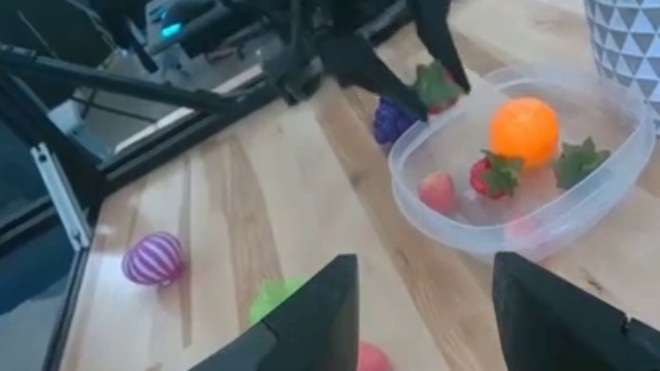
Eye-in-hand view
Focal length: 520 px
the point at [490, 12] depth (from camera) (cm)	64.9
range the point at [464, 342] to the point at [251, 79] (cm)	58.4
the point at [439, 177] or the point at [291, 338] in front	point at [291, 338]
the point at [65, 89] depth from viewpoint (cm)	72.3
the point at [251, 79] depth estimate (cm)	80.2
